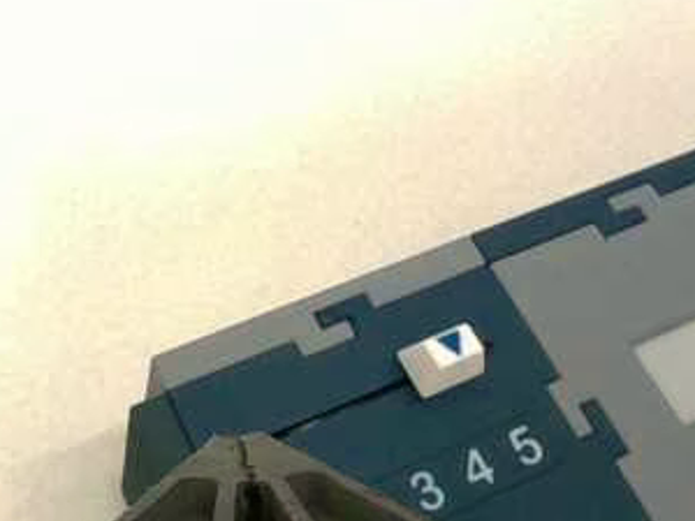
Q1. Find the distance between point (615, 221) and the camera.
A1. 0.303 metres.

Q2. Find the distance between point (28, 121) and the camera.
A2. 0.371 metres.

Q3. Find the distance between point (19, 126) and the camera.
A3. 0.370 metres.

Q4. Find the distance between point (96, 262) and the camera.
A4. 0.349 metres.

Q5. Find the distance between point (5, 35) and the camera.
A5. 0.388 metres.

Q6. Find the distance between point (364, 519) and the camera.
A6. 0.106 metres.

